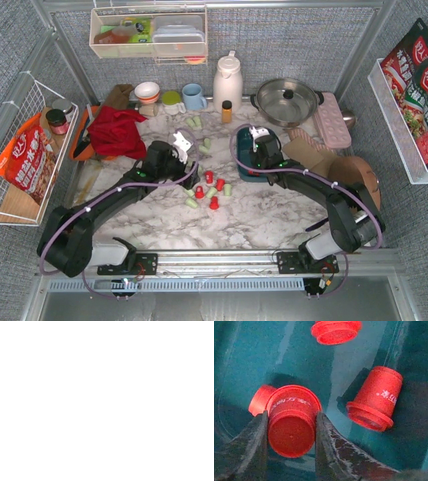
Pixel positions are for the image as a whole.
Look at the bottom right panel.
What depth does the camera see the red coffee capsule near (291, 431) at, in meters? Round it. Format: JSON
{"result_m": 0.13}

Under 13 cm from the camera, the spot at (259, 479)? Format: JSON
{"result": true}

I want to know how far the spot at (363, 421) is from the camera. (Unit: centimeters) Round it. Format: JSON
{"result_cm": 21}

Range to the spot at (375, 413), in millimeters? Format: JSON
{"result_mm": 187}

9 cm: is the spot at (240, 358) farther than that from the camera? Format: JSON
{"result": true}

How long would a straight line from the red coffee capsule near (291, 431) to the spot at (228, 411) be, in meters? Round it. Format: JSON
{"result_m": 0.10}

